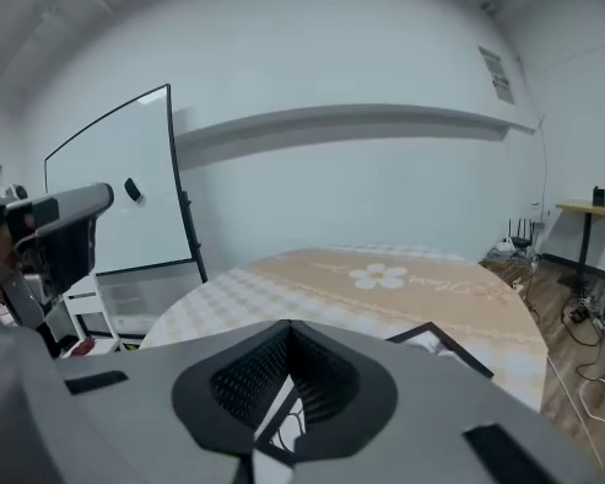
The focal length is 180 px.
Operator: How far into the scene is the spot at pixel (416, 100), counting from the camera? (in centimetres)
Robot: about 80.4 centimetres
Operator: What is the depth value of the spot at pixel (292, 202)? (in centimetres)
Robot: about 105.1 centimetres
Operator: From this vantage point, how far off is the spot at pixel (273, 84)? (in centimetres)
Robot: about 75.4 centimetres
Operator: please estimate depth for the spot at pixel (428, 166)
(in centimetres)
Robot: about 105.0 centimetres
Operator: Which sits closer to the camera, the spot at pixel (379, 252) or the spot at pixel (378, 234), in this frame?
Robot: the spot at pixel (379, 252)
